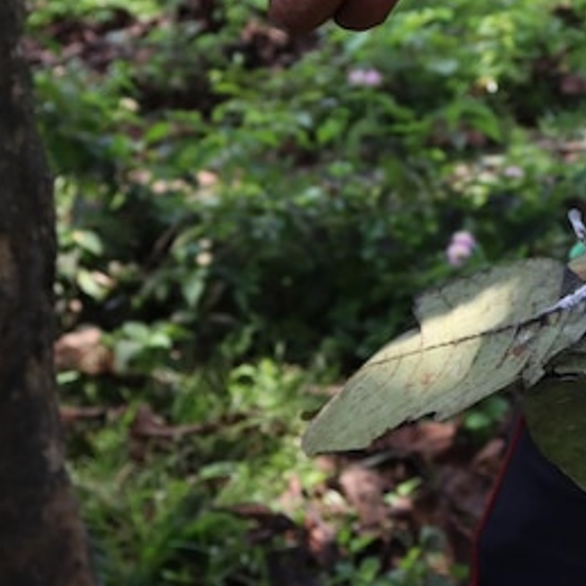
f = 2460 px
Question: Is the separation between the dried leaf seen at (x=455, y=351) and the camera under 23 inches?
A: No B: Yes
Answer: A

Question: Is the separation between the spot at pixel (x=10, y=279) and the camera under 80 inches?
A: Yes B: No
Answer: A

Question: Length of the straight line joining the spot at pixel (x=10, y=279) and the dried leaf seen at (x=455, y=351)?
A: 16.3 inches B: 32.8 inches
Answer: A

